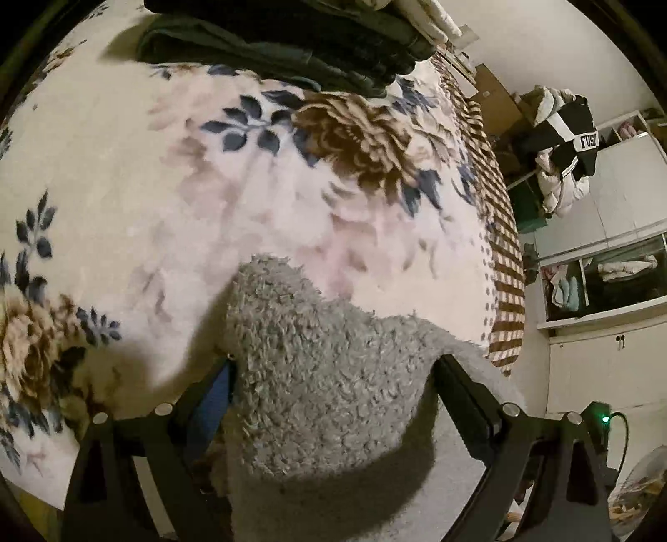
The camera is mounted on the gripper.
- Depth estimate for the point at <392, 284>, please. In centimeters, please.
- It's roughly 21.5 cm from the lens.
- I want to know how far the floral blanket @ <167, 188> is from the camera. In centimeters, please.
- The depth is 13.9 cm.
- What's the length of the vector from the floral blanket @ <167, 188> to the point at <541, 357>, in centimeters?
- Best guess: 284.2 cm.
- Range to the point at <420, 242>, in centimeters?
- 24.2 cm, roughly.
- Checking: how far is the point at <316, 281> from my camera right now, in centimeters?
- It's about 18.2 cm away.
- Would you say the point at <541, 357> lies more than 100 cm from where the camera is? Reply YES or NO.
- YES
